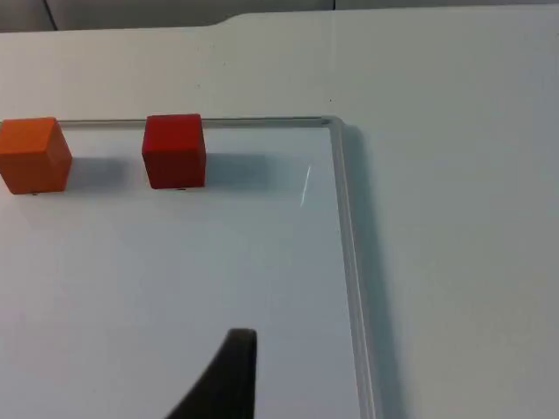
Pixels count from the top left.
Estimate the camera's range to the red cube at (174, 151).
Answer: 0.477 metres
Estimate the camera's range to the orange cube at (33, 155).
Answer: 0.475 metres
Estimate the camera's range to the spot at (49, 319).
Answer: 0.426 metres
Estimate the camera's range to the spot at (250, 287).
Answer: 0.441 metres
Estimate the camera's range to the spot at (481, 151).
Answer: 0.549 metres
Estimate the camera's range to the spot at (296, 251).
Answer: 0.465 metres
